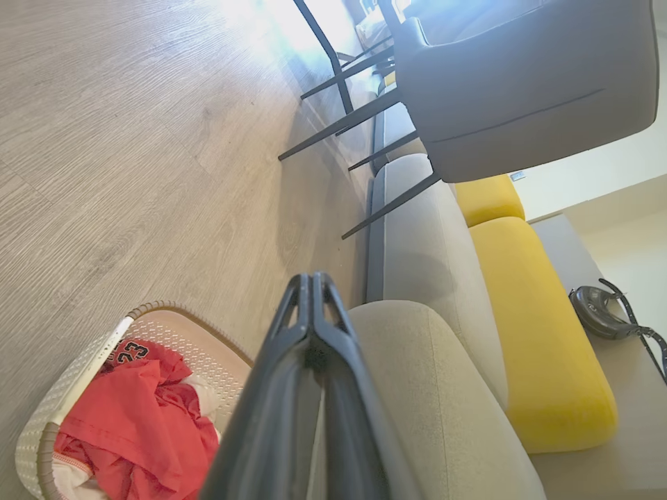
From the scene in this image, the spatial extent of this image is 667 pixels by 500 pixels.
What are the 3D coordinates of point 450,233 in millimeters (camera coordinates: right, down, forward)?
(450, -65, 1334)

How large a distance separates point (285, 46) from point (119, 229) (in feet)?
4.219

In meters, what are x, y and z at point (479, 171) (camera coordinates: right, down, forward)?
(0.447, -0.243, 1.051)

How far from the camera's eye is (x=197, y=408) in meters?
0.491

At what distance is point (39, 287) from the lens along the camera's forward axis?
1.380 ft

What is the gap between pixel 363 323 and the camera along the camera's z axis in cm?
75.1

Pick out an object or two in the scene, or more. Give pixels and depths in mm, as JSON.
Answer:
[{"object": "basket", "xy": [85, 378], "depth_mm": 291}, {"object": "dark bag", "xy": [605, 316], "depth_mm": 1869}]

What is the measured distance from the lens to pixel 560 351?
144.3 centimetres

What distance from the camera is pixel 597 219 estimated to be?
236.7 centimetres

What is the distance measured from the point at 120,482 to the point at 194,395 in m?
0.134

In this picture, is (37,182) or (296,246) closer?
(37,182)

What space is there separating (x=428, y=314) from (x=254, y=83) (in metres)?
0.922

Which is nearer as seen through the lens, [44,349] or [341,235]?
[44,349]

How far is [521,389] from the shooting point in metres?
1.389

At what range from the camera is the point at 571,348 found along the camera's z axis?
145.3cm

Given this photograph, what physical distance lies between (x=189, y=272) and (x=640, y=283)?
2.607 metres

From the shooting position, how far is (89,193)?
0.521 meters

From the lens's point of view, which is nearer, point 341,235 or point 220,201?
point 220,201
